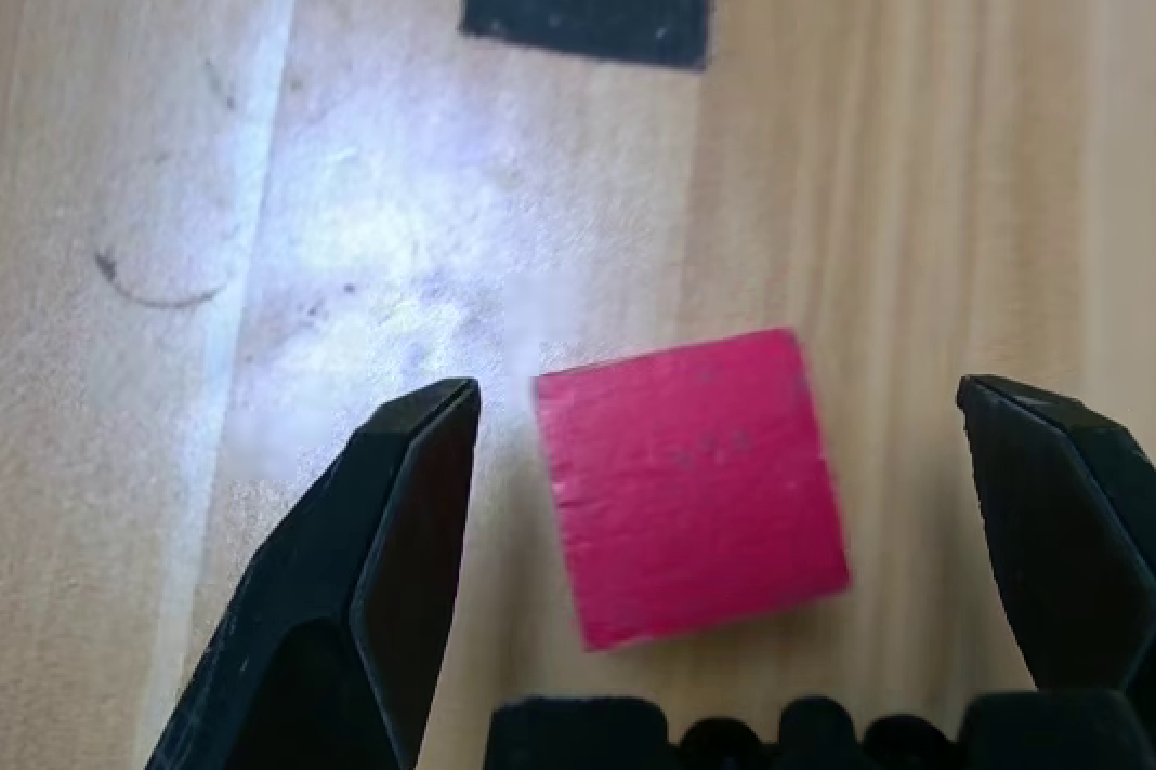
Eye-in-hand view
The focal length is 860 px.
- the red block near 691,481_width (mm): 38
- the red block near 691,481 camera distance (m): 0.116
